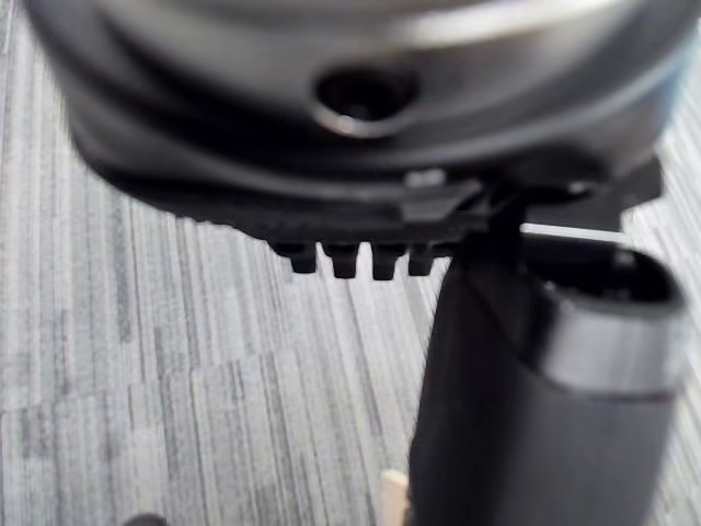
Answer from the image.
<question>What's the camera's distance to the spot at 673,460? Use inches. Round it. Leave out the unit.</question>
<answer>27</answer>
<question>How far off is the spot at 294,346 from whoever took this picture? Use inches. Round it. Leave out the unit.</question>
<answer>19</answer>
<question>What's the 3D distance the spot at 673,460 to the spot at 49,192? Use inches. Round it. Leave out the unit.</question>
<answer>48</answer>
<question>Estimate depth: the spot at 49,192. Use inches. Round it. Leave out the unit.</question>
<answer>16</answer>
